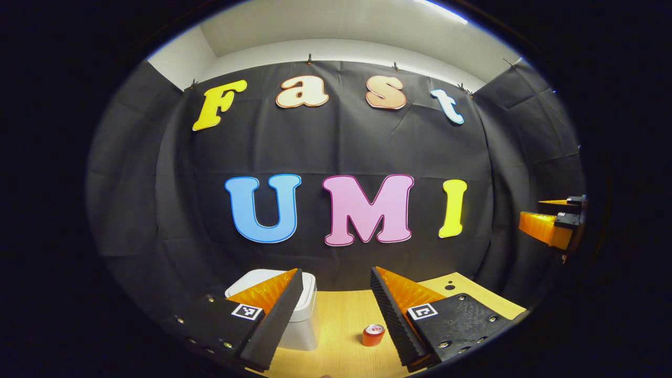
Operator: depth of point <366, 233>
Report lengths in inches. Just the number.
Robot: 25.4
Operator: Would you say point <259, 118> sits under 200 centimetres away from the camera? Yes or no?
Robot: yes
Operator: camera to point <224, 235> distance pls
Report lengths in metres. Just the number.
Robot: 0.631
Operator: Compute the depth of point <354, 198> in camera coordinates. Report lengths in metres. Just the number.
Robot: 0.638
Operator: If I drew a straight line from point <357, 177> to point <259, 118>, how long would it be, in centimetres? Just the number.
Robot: 52.8
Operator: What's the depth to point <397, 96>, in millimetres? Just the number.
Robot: 635
